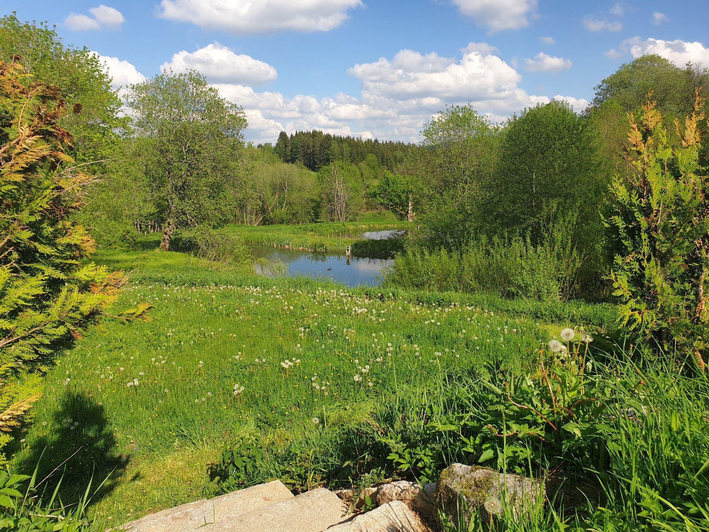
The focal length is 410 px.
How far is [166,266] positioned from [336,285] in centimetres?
1204

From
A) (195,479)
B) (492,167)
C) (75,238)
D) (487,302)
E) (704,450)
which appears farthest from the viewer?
(492,167)

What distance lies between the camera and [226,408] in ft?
17.3

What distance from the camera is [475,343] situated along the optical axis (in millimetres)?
7082

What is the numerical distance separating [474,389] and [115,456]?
3971mm

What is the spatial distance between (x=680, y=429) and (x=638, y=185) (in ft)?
14.4

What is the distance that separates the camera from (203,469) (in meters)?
4.20

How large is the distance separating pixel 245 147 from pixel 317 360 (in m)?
28.8

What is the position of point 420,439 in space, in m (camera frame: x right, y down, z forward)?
(0.49, 1.29, 3.08)

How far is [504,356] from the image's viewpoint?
20.6 feet

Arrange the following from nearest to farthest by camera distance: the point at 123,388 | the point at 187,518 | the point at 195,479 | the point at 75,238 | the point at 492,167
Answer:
1. the point at 187,518
2. the point at 75,238
3. the point at 195,479
4. the point at 123,388
5. the point at 492,167

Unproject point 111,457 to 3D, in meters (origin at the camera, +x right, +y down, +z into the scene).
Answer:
(-2.68, 2.11, 4.56)

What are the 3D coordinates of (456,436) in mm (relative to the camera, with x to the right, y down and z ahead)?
(725, 1212, 2936)

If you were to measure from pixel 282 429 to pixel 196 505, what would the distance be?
1609mm

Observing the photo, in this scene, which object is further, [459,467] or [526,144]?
[526,144]

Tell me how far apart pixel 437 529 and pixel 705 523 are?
49.3 inches

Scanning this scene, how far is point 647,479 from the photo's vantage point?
1948mm

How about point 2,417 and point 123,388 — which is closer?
point 2,417

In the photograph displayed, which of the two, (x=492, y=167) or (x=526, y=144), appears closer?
(x=526, y=144)

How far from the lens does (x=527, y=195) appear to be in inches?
691

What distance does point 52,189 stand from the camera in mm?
3303

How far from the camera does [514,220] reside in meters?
18.4

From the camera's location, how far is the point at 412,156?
104ft
